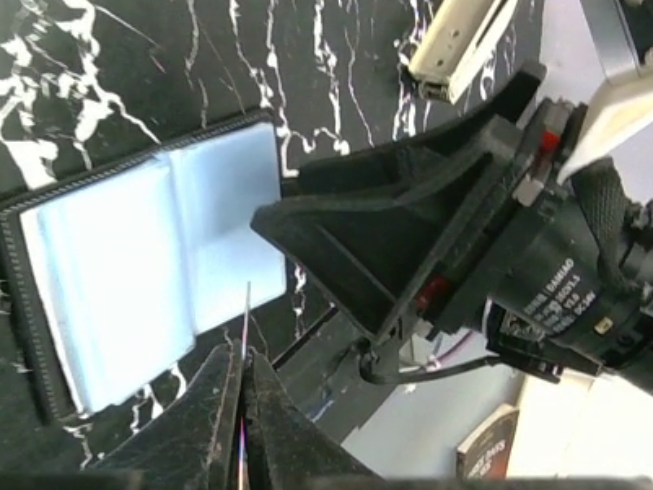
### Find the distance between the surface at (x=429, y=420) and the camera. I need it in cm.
65.7cm from the camera.

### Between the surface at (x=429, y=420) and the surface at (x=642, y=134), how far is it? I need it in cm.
35.6cm or so.

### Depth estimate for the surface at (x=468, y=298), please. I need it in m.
The depth is 0.254m.

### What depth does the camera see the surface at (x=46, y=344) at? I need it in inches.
9.5in.

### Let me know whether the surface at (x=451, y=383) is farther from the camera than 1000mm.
no

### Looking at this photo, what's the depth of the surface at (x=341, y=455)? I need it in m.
I'd estimate 0.085m.

